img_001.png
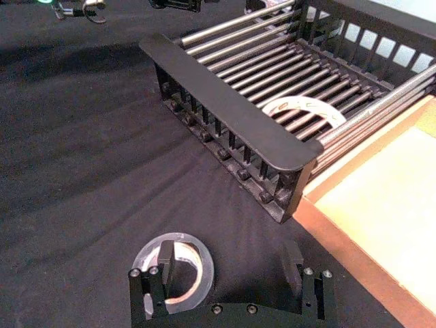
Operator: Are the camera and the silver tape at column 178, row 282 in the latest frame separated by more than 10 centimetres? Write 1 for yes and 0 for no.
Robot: 1
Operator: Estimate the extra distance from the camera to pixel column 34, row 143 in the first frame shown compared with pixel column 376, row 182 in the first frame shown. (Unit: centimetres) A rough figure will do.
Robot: 5 centimetres
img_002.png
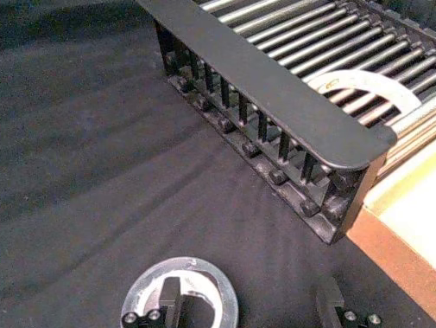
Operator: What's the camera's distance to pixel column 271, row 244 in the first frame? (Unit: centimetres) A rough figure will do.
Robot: 22 centimetres
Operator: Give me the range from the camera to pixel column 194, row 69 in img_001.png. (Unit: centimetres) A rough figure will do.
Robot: 24 centimetres
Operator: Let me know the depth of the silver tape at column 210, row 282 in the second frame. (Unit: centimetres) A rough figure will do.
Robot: 18 centimetres
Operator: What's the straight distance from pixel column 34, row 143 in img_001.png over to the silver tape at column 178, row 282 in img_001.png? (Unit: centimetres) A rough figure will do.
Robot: 24 centimetres
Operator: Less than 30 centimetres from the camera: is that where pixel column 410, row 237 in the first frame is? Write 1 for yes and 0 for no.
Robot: 1
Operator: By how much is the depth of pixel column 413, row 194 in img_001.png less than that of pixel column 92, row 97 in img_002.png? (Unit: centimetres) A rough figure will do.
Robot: 8 centimetres
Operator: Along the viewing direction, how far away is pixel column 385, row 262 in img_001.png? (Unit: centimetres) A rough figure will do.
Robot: 21 centimetres
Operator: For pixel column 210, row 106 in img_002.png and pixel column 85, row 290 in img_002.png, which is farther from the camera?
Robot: pixel column 210, row 106 in img_002.png
